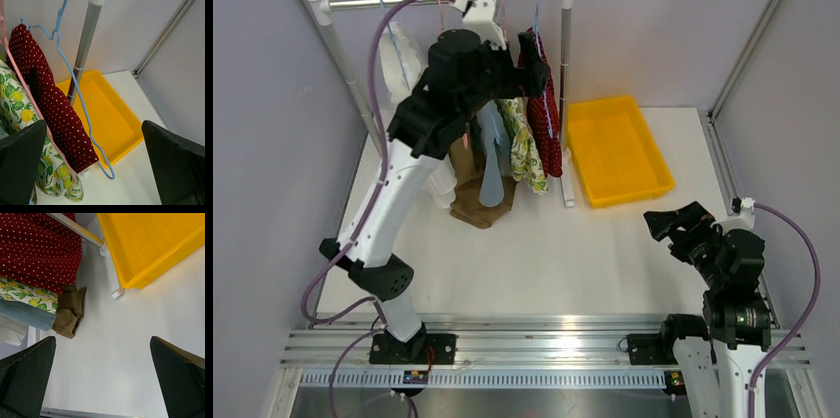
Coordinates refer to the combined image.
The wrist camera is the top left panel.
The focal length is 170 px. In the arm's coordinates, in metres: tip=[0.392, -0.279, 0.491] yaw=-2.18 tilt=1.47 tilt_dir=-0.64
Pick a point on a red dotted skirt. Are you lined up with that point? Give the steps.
Red dotted skirt: pixel (54, 105)
Spot straight below the gripper: (67, 166)
Gap right in the picture: about -0.038 m
Gap up in the picture: about 0.099 m
Picture right, in the arm's axes = (cos(yaw), sin(yaw)) = (cos(-2.18), sin(-2.18)) = (-0.572, -0.820)
Picture up, in the arm's axes = (-sin(yaw), cos(yaw)) = (0.820, -0.572)
Move = gap right * picture right + gap up * picture up = -0.038 * (-0.572, -0.820) + 0.099 * (0.820, -0.572) = (0.103, -0.025) m
Goal = tip + move = (0.392, -0.279) + (0.103, -0.025) = (0.495, -0.304) m
Distance to move = sqrt(0.103^2 + (-0.025)^2) = 0.106 m
Lined up (within 0.02 m)? 0.106 >= 0.02, so no
